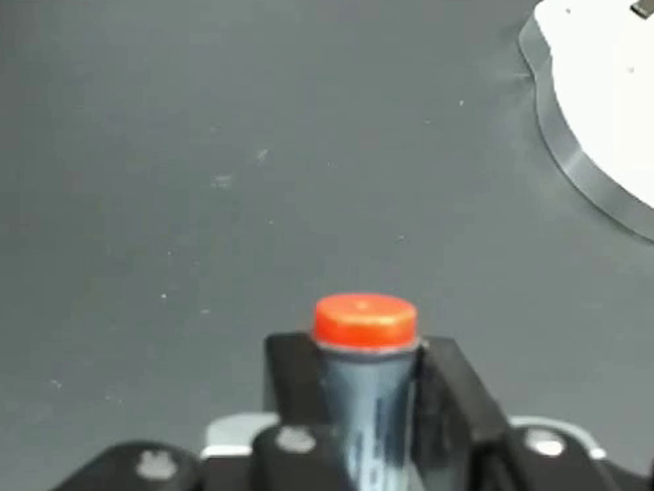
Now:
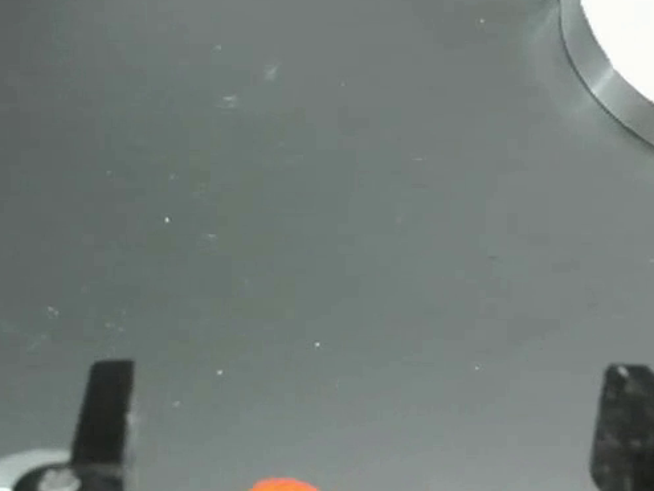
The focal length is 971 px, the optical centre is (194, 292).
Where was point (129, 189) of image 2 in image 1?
[127, 267]
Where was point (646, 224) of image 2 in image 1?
[614, 301]
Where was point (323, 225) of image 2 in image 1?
[310, 302]
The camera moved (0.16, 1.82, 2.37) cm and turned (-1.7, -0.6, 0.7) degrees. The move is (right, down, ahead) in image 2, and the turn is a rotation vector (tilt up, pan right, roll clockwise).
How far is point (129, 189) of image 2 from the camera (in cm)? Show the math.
Match in image 1: (127, 267)
Lens distortion: small
Corrected for the turn = (127, 267) rotated by (1.7, 0.6, -0.7) degrees = (137, 239)
Shift in y = 239 − 189 = 50 px
Pixels from centre = 239 − 292 = -53 px
Depth = (focal length × move down − pixels from centre × move ahead) ÷ shift = (971 × 1.82 − (-53) × 2.37) ÷ 50 = (1767.22 − (-125.61)) ÷ 50 = 1892.83 ÷ 50 = 37.9 cm
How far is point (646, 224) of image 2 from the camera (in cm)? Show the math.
Match in image 1: (614, 301)
Lens distortion: small
Corrected for the turn = (614, 301) rotated by (1.7, 0.6, -0.7) degrees = (626, 267)
Shift in y = 267 − 224 = 43 px
Pixels from centre = 267 − 292 = -25 px
Depth = (focal length × move down − pixels from centre × move ahead) ÷ shift = (971 × 1.82 − (-25) × 2.37) ÷ 43 = (1767.22 − (-59.25)) ÷ 43 = 1826.47 ÷ 43 = 42.5 cm
